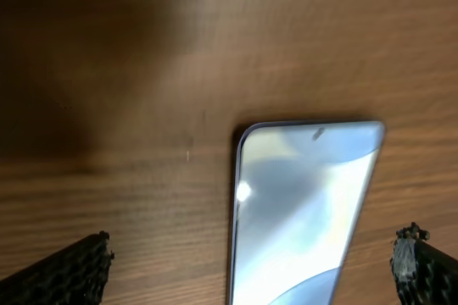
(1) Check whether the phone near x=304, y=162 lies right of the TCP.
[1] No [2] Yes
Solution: [2]
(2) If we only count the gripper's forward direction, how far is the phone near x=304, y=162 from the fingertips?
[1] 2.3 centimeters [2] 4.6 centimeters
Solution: [2]
